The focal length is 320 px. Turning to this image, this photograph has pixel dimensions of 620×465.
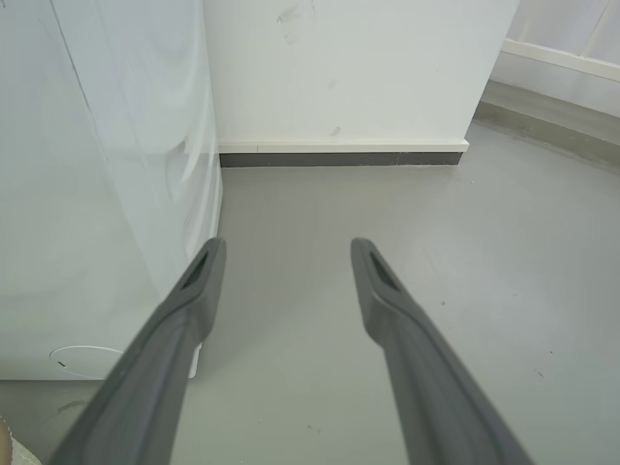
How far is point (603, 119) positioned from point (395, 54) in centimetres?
94.2

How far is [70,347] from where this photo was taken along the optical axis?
1.128 feet

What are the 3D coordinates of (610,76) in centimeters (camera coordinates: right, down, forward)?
(100.2, -52.0, 108.5)

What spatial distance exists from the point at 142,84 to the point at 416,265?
23.03 inches

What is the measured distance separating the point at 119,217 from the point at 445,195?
802 millimetres

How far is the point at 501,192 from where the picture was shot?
2.900 feet

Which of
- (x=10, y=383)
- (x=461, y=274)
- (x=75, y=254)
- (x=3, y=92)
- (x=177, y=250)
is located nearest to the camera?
(x=3, y=92)

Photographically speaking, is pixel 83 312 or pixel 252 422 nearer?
pixel 83 312

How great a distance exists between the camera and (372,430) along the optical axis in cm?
43.9

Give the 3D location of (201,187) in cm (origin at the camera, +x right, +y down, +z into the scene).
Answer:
(-18.1, -7.5, 51.5)

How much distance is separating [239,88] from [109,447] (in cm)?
78.7

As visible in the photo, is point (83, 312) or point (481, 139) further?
point (481, 139)

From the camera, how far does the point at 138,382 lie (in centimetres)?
6.1

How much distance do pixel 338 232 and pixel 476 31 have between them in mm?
540

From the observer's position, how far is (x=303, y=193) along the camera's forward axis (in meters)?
0.813

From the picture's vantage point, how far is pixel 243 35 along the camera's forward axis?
2.159 ft

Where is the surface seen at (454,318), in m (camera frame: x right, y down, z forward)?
(0.256, 0.153, 0.586)

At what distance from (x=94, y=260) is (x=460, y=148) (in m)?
0.920

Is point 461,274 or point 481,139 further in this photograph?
point 481,139

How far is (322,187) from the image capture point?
2.739ft

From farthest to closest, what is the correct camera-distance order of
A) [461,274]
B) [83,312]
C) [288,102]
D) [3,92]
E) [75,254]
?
[288,102] → [461,274] → [83,312] → [75,254] → [3,92]

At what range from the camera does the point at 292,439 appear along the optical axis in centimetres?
42.2

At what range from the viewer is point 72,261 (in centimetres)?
24.6
